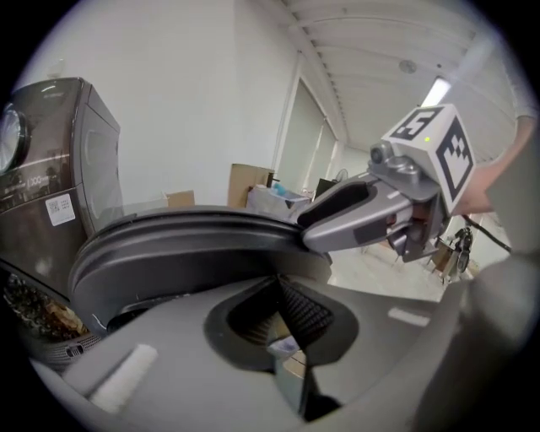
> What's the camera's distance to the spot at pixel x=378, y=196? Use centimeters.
9.4 cm
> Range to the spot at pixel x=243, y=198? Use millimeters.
1278 mm
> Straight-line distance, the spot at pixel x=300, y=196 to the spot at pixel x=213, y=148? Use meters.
1.029 m
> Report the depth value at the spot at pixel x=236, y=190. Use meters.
1.181 m
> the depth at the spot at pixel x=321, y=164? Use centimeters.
356.8 cm
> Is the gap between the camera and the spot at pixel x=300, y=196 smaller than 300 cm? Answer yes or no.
Yes
